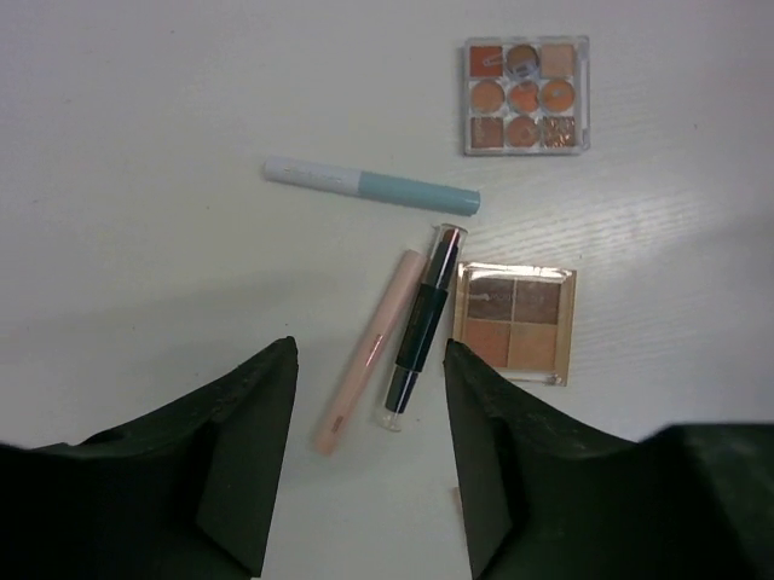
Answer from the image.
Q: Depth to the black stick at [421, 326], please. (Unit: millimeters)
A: 268mm
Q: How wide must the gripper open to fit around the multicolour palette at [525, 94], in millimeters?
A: 72mm
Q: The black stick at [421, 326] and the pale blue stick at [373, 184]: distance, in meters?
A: 0.086m
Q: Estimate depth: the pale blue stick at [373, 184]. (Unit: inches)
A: 10.7in
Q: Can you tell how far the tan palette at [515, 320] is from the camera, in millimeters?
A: 274mm
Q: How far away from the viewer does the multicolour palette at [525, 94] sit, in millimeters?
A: 273mm
